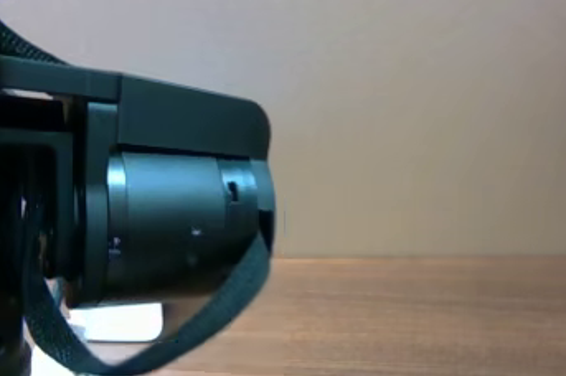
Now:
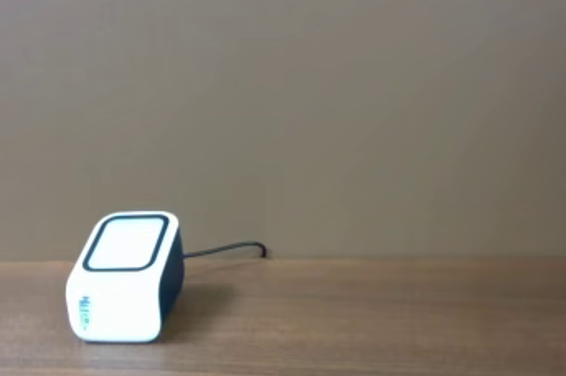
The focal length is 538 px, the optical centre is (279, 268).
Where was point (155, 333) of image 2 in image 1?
[157, 333]
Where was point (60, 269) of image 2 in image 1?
hidden
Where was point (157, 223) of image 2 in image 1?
hidden
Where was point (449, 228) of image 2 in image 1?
[450, 227]
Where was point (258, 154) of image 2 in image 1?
hidden
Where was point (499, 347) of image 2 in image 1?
[500, 346]
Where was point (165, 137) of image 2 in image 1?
hidden
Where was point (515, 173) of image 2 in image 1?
[517, 173]
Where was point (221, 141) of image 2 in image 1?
hidden
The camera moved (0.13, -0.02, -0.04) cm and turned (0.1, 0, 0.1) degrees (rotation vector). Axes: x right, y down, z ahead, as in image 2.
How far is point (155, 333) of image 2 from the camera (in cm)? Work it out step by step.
Same point in image 1: (157, 333)
Lens distortion: small
Corrected for the turn = (157, 333) rotated by (-0.1, 0, -0.1) degrees = (157, 334)
Parallax in x = 157 − 155 = 2 px, too small to triangulate
Estimated depth ≈ 48.9 cm
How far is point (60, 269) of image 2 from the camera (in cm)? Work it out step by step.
Same point in image 1: hidden, so can't triangulate
Estimated depth ≈ 67.1 cm
